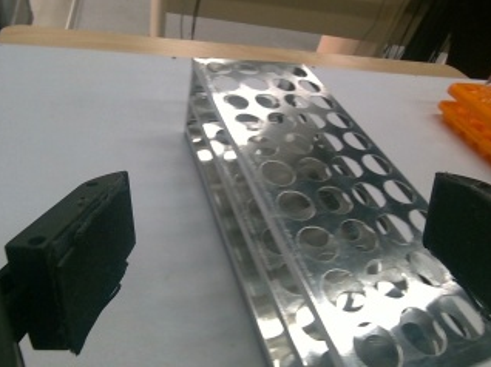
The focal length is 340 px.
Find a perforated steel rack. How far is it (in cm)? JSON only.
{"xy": [358, 303], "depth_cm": 13.3}
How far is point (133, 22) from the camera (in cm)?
209.5
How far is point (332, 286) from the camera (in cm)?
13.6
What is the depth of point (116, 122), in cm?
29.6
